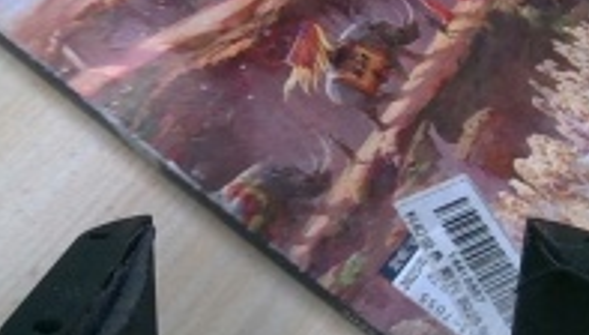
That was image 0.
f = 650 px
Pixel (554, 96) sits sixteen centimetres from the camera.
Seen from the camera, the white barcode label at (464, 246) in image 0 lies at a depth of fourteen centimetres.
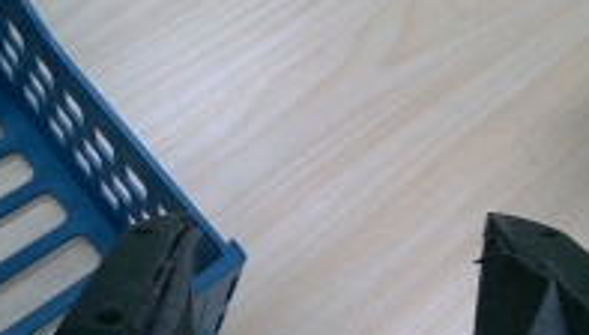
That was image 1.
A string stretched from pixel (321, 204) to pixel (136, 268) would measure twenty-one centimetres.
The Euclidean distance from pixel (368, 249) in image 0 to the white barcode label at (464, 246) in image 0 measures two centimetres.
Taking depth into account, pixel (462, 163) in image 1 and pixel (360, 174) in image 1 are five centimetres apart.
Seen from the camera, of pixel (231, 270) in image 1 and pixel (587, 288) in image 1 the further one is pixel (231, 270) in image 1.
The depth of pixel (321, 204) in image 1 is twenty-nine centimetres.
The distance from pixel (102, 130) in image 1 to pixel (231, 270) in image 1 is seven centimetres.
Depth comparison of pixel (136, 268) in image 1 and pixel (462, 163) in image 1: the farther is pixel (462, 163) in image 1.
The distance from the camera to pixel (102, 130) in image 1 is twenty centimetres.
